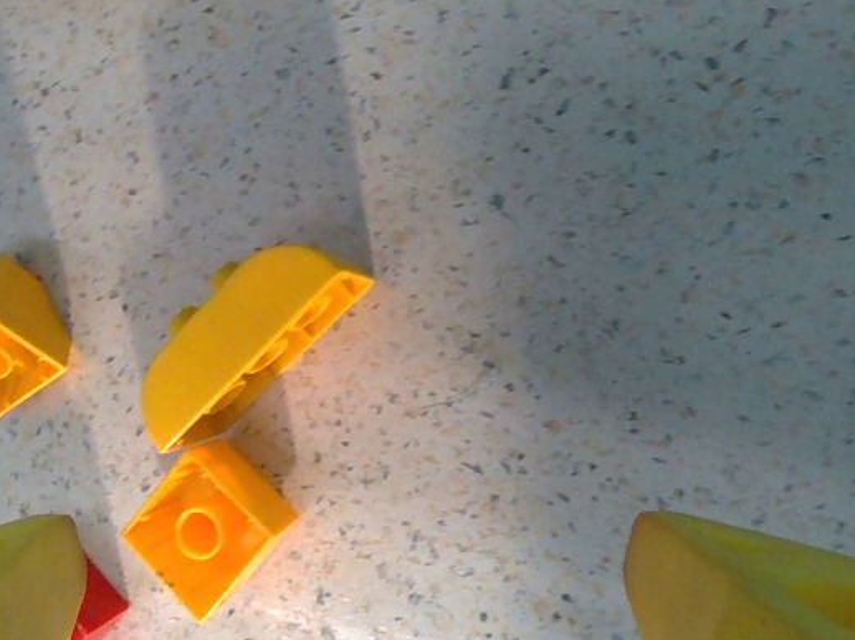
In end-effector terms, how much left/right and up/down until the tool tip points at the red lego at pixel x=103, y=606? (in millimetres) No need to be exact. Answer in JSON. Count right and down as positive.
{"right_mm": -71, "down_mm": 88}
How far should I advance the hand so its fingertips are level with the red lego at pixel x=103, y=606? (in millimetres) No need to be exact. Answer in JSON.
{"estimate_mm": 60}
